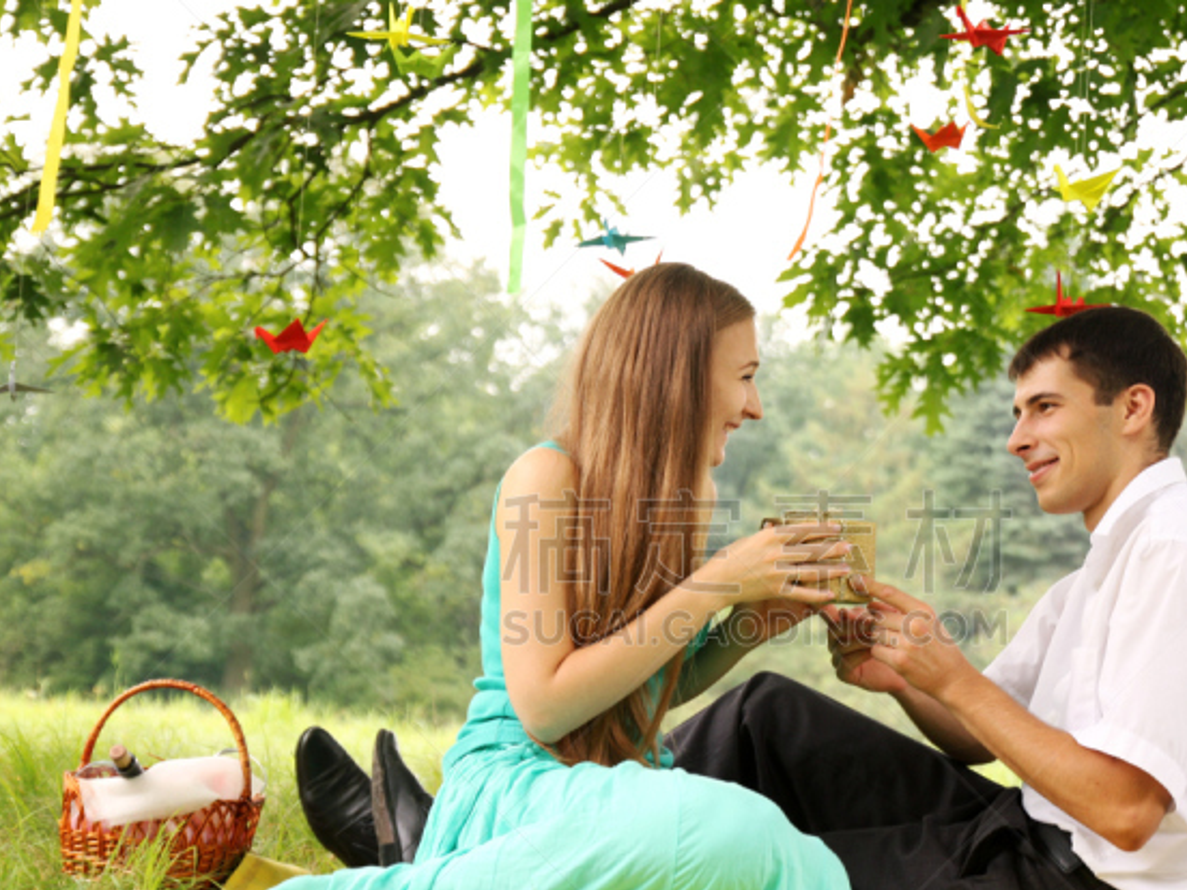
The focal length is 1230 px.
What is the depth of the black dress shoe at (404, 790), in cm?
300.0
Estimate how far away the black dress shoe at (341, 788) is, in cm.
319.1
